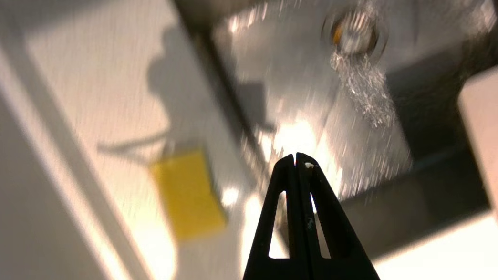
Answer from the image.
camera-to-yellow sponge distance (cm): 33.1
length of the yellow sponge (cm): 9.0
the yellow sponge width (real) (cm): 5.4
